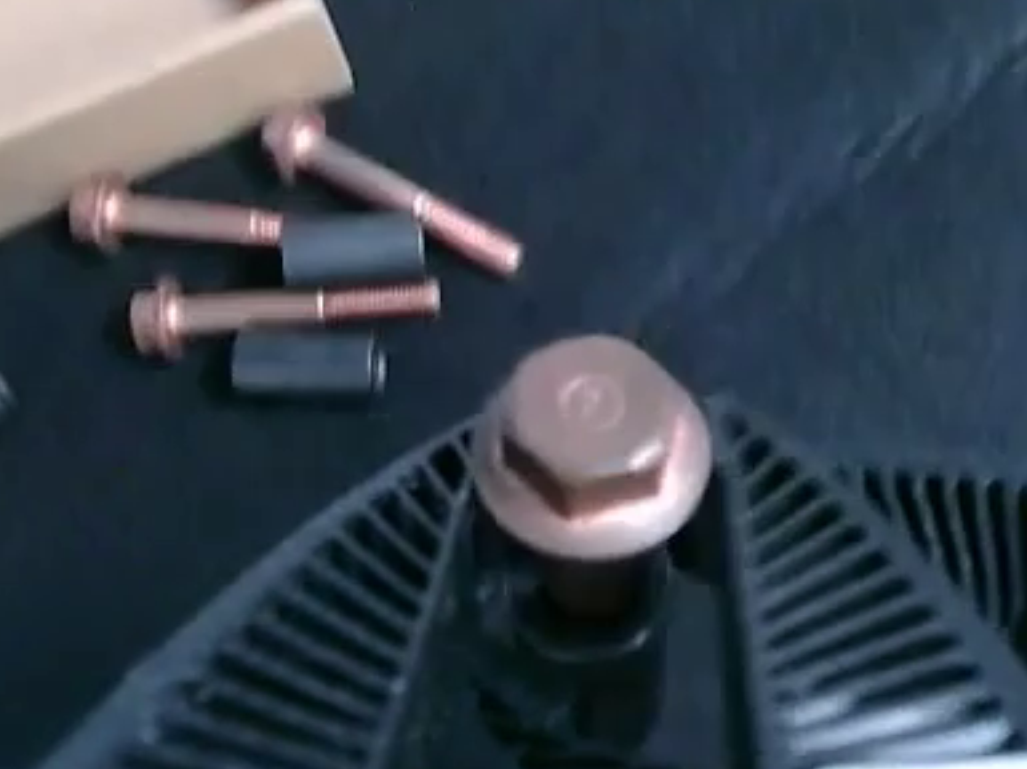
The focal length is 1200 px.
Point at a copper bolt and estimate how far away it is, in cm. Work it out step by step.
Pixel: (590, 436)
Endpoints: (510, 376), (669, 534)
Apparent span = √((669 - 510)² + (534 - 376)²) = 224 px
True span ≈ 2.1 cm
Depth = focal length × true span / apparent span = 1200 × 2.1 / 224 = 11.2 cm
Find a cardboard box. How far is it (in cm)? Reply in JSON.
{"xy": [57, 113], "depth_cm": 27.7}
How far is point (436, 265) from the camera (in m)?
0.309
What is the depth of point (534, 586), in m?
0.128
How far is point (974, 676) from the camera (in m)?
0.087
